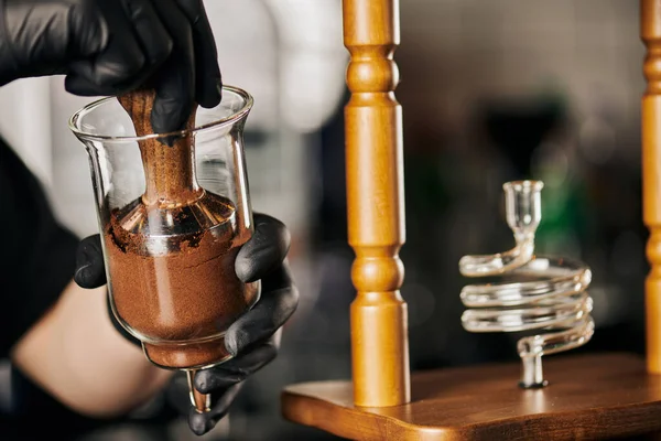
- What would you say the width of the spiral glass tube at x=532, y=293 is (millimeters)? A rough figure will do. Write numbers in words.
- Eighty millimetres
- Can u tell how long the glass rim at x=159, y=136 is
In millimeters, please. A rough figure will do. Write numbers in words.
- Ninety-eight millimetres
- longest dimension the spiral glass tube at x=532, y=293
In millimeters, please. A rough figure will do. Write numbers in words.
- One hundred twenty-six millimetres
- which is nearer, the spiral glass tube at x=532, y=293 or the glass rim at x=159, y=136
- The glass rim
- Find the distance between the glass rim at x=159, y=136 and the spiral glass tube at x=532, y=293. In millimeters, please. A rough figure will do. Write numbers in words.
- Two hundred sixty-seven millimetres
